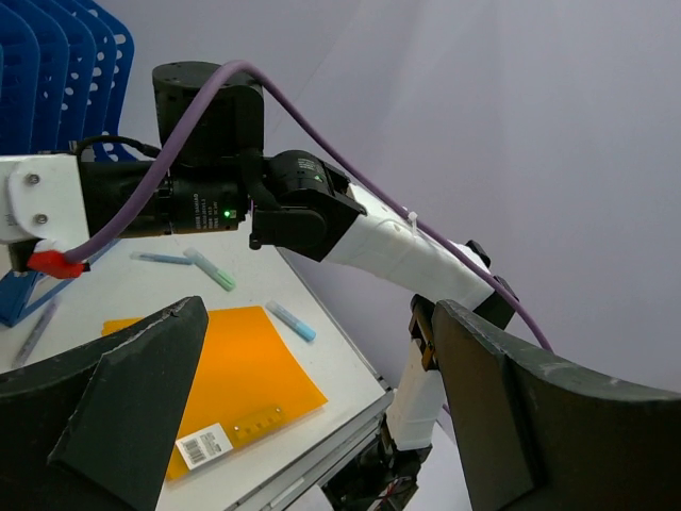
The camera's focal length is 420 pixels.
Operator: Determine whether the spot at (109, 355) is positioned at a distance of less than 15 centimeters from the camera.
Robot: yes
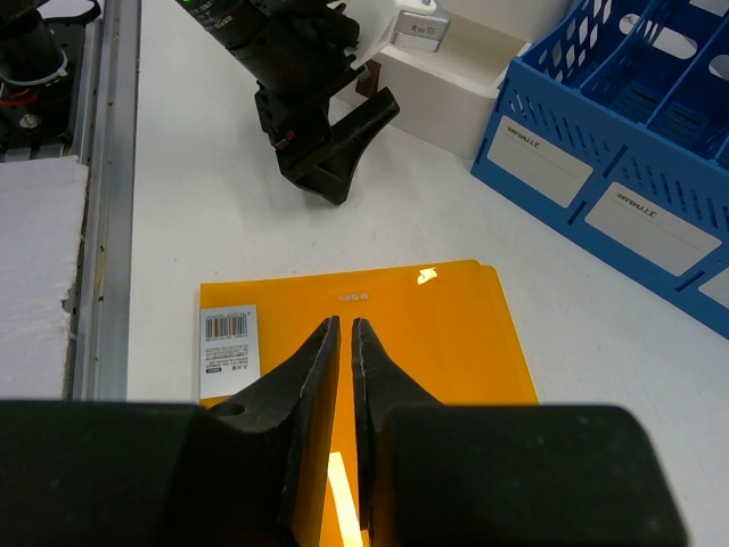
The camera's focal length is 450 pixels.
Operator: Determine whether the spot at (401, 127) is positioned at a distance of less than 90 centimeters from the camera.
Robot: yes
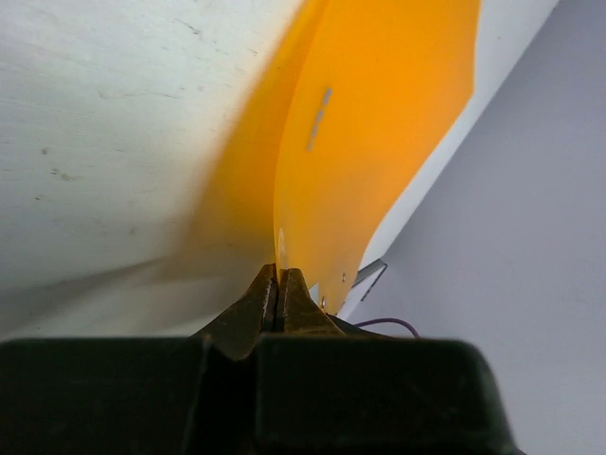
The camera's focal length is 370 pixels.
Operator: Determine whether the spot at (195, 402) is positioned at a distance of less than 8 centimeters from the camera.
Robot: yes
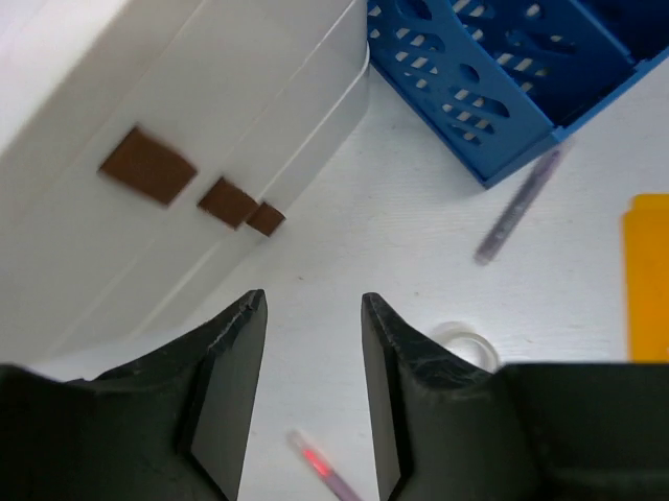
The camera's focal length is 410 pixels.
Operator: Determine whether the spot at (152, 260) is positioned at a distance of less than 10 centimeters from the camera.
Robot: no
